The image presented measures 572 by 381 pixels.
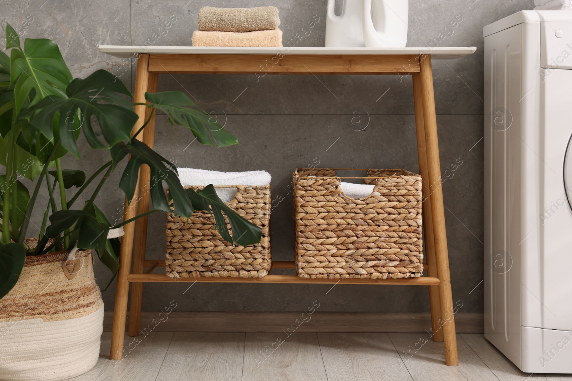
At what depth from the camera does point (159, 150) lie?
1.44 metres

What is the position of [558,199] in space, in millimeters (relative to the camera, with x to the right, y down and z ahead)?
(711, 24, 1118)

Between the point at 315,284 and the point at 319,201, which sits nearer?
the point at 319,201

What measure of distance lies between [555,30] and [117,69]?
1.29 meters

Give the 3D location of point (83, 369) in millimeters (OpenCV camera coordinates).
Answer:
(-529, 468, 1117)

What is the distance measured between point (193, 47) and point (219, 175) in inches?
13.6

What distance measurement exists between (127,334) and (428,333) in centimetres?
100

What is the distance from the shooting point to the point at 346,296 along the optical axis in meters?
1.46

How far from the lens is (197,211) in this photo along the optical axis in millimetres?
1164

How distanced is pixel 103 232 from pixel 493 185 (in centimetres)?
111

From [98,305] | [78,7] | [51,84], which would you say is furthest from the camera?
[78,7]

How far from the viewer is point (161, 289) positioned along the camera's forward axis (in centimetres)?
146

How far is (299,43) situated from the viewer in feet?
4.62

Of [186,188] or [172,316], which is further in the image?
[172,316]

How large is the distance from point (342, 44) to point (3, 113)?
0.92 m

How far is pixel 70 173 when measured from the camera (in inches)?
47.7

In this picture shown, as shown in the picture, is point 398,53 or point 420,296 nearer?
point 398,53

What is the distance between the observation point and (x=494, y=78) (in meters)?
1.31

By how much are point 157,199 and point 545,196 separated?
979 millimetres

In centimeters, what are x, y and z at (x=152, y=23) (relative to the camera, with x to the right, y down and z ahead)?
(-44, -55, 141)

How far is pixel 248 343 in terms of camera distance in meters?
1.35

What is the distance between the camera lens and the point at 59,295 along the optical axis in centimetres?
105

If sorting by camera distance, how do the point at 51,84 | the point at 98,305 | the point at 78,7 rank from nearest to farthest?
the point at 51,84
the point at 98,305
the point at 78,7
